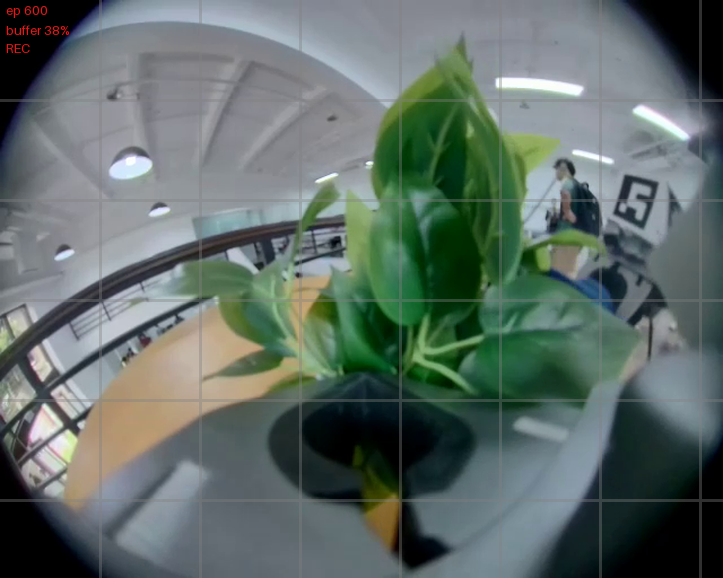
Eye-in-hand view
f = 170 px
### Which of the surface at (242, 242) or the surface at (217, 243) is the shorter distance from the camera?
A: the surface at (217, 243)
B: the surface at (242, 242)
A

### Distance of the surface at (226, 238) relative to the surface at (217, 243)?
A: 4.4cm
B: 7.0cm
A

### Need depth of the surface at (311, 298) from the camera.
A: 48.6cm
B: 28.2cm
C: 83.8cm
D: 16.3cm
A

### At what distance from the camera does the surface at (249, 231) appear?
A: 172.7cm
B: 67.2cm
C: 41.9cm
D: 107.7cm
B

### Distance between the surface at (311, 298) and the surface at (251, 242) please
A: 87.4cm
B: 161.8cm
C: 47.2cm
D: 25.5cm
C

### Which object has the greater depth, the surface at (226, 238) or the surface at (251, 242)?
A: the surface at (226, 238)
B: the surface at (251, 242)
B

